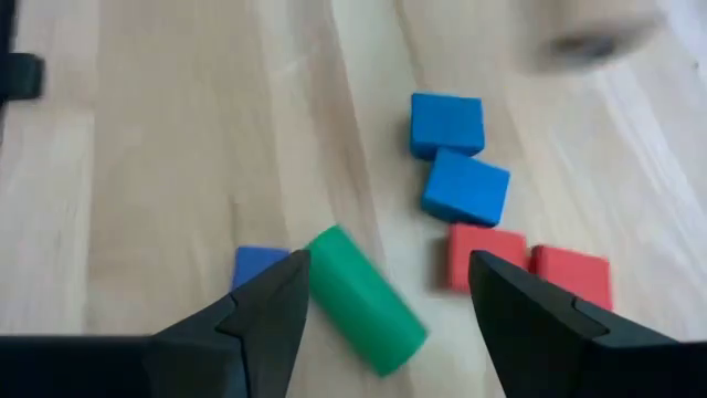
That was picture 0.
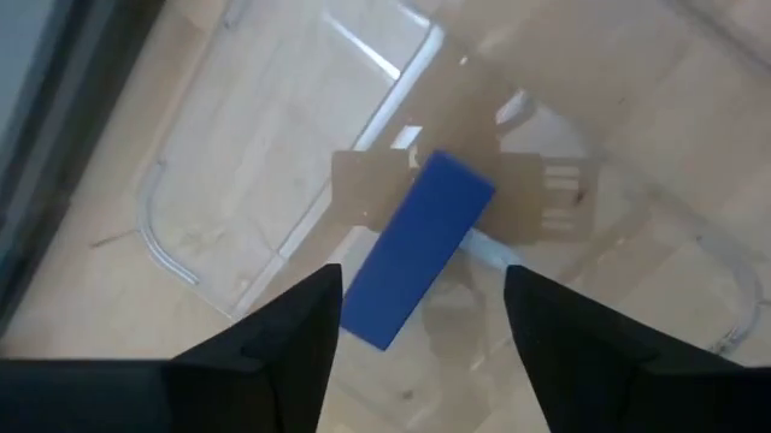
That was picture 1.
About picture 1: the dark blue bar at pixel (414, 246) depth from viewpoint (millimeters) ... 132
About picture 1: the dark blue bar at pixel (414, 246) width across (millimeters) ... 24
